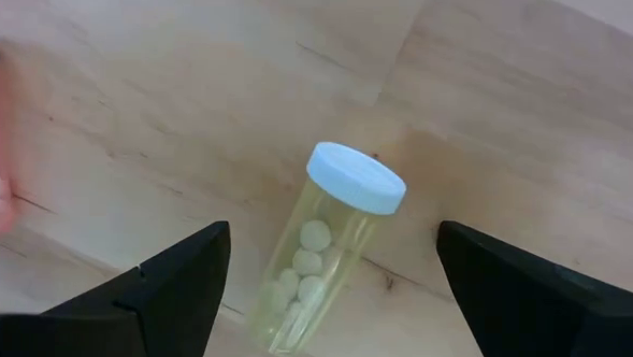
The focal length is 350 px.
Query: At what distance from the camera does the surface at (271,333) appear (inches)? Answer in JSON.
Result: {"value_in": 4.8}
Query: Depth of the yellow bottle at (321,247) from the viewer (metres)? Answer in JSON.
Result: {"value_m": 0.113}
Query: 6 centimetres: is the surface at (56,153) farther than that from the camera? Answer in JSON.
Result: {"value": true}
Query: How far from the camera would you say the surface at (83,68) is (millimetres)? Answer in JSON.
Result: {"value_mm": 107}
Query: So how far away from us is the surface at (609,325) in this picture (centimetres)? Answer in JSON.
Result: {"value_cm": 5.6}
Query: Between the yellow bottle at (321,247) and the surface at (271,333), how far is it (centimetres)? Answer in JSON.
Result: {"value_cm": 3.7}
